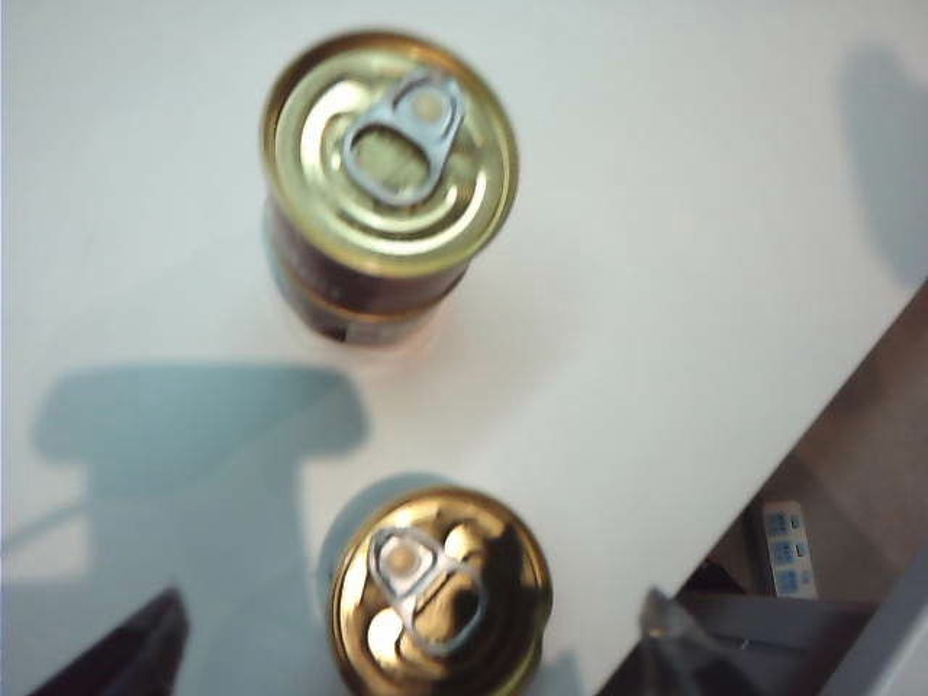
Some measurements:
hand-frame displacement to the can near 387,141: Left 0.4 in, then up 2.0 in, then forward 2.9 in.
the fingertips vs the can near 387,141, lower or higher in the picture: Lower.
